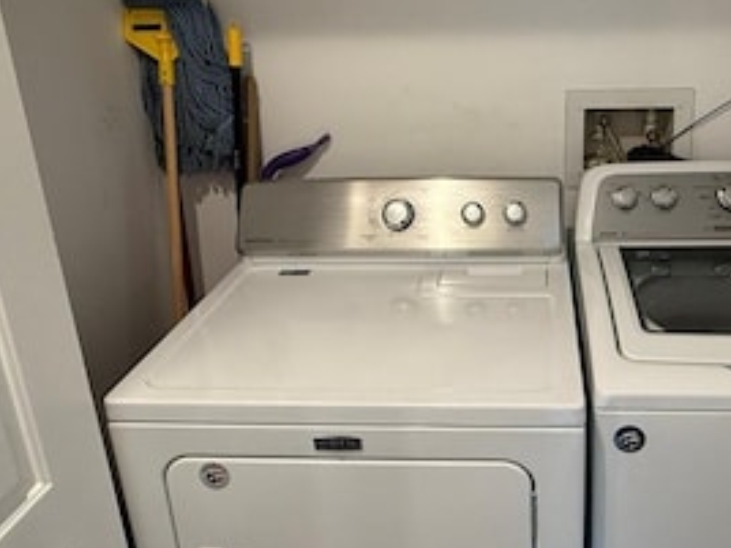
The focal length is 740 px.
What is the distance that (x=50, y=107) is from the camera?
173cm

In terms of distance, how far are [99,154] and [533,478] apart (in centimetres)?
130

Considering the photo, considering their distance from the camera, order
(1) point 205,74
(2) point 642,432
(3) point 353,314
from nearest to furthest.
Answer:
1. (2) point 642,432
2. (3) point 353,314
3. (1) point 205,74

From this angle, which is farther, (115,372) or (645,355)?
(115,372)

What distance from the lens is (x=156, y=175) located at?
2198 millimetres

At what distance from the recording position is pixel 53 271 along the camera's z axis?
1.23 metres

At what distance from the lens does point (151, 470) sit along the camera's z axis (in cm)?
148

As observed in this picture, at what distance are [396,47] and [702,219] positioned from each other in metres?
0.93

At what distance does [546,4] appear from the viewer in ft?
5.99

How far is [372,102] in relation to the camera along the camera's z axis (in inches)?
80.8

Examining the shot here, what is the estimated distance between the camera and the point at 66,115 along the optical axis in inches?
70.3

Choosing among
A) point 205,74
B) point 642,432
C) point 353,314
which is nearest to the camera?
point 642,432

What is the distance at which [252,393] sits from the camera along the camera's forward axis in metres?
1.40

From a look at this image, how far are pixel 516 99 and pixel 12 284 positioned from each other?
4.30ft

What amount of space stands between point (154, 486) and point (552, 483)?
0.73 metres

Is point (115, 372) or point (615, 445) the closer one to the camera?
point (615, 445)

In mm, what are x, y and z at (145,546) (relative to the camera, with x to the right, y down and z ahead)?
(-388, 500, 1561)

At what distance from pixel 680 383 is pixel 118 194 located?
4.82 ft

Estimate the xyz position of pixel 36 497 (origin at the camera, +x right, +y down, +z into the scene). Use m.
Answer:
(-0.47, 0.32, 1.25)

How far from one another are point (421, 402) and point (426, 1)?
1.13m

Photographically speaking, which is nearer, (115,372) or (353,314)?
(353,314)

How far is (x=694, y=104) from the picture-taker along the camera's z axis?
1.84m

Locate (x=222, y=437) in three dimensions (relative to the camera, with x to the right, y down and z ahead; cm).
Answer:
(-23, 28, 142)
